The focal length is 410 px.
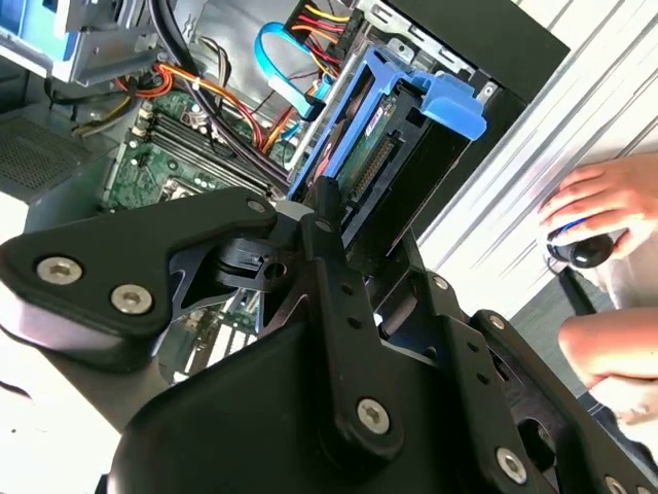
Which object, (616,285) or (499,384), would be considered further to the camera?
(616,285)

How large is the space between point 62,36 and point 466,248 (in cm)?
43.6

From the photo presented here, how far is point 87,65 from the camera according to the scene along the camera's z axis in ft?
0.876

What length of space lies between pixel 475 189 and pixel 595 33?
18.0 cm

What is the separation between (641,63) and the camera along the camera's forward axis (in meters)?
0.391

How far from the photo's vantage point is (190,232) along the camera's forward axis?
8.9cm

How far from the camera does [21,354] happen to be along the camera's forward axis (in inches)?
2.48

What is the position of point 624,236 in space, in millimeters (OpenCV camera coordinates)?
(320, -9, 434)

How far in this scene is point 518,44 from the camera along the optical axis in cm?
22.6

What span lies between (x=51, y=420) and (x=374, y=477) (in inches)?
2.07

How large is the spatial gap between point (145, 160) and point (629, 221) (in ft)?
1.623

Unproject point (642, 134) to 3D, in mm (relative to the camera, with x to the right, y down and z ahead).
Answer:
(330, -116, 423)

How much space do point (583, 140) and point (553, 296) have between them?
1347 mm

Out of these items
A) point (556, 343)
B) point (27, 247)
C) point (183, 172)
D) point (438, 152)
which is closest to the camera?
point (27, 247)

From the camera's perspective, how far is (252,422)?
62 mm

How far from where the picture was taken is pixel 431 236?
488mm

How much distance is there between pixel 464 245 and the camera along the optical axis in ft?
1.622

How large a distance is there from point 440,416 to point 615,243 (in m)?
0.471

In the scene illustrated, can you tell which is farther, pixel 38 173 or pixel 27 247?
pixel 38 173

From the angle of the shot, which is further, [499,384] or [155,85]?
[155,85]

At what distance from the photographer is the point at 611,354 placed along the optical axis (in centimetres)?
49.3

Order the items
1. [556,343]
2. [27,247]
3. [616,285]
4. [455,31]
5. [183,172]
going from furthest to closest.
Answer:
1. [556,343]
2. [616,285]
3. [183,172]
4. [455,31]
5. [27,247]

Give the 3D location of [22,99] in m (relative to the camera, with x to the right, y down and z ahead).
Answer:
(-0.304, -0.144, 0.399)
